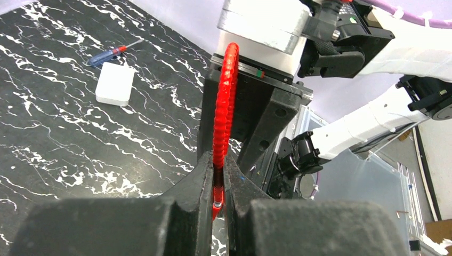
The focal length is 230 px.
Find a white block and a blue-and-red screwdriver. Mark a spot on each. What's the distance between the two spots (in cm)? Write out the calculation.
White block: pixel (113, 89), depth ~ 51.8 cm
Blue-and-red screwdriver: pixel (105, 56), depth ~ 56.8 cm
Gap across the image ~ 10.1 cm
Depth gap = 56.8 - 51.8 = 5.0 cm
Distance = sqrt(gap across the image**2 + depth gap**2) = sqrt(10.1**2 + 5.0**2) = 11.3 cm
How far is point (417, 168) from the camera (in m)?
2.430
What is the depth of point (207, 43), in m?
0.763
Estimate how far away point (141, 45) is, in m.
0.650
